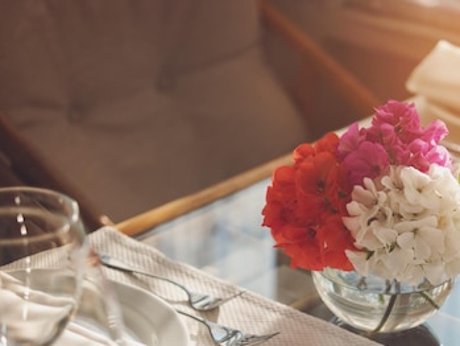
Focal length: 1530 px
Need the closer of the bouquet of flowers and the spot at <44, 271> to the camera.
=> spot at <44, 271>
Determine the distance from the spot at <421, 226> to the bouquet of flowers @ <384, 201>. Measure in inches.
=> 1.2
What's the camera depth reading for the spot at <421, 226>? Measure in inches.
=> 41.5
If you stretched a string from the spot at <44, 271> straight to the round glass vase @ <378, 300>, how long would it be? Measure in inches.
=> 11.7
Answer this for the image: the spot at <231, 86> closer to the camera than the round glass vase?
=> No
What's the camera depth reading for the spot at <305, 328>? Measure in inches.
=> 43.7
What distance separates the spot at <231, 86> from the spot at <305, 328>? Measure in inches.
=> 35.9
